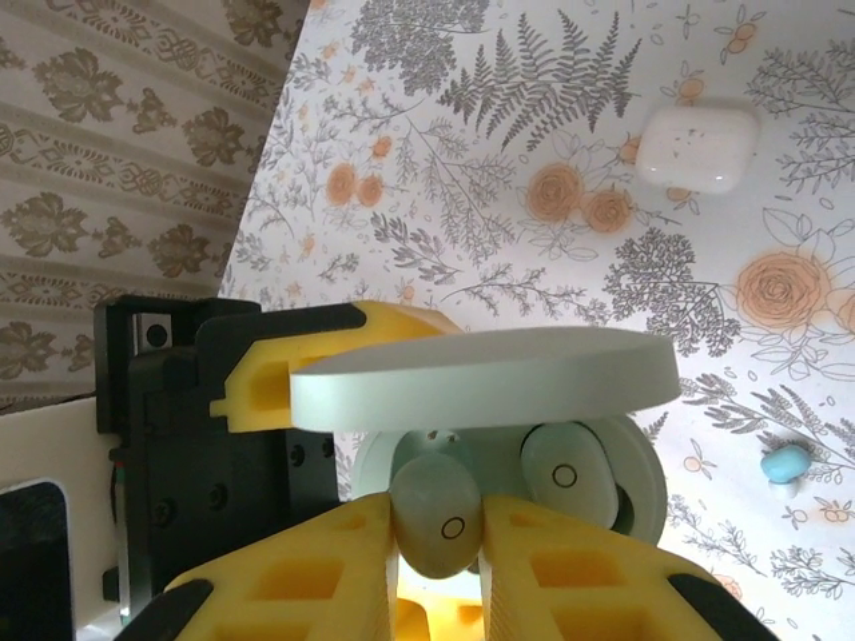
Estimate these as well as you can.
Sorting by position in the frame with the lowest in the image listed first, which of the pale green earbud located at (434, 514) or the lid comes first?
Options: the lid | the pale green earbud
the pale green earbud
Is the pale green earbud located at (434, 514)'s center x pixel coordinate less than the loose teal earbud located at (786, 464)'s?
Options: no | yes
yes
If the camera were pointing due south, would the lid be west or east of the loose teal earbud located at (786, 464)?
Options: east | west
east
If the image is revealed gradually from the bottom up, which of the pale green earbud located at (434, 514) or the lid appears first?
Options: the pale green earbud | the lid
the pale green earbud
